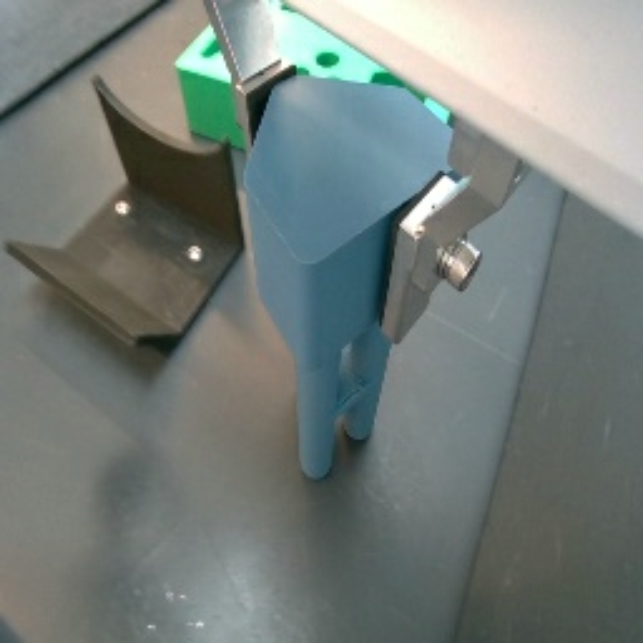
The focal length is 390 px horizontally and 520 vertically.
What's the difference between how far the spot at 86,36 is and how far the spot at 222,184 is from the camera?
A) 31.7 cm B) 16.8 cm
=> B
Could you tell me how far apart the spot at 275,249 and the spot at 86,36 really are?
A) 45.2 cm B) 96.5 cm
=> A
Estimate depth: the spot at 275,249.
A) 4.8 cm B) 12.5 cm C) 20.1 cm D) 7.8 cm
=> B
